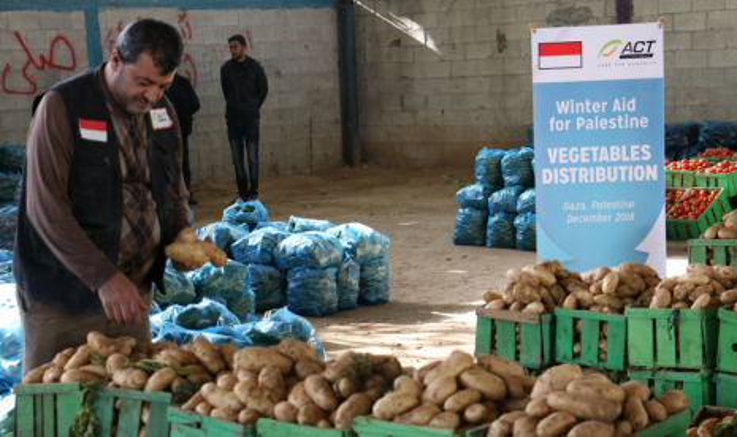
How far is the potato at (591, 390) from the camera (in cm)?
276.4
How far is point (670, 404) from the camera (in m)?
3.006
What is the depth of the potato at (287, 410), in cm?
289.4
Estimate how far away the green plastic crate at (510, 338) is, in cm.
495.3
